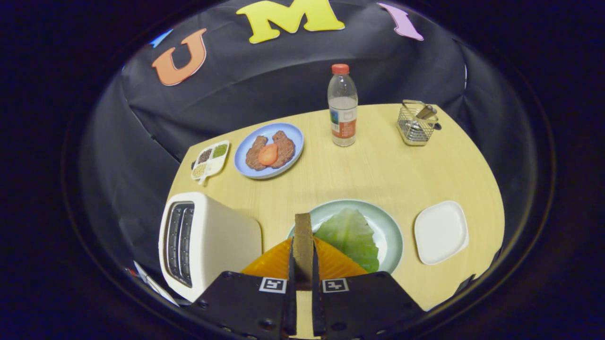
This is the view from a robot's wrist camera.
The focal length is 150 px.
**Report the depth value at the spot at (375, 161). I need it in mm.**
341 mm

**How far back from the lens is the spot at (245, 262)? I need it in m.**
0.182 m

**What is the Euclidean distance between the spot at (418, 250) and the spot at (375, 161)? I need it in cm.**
25.6 cm

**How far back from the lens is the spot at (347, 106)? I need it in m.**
0.277 m

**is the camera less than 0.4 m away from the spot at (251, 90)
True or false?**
False

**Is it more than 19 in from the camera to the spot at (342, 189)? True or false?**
False

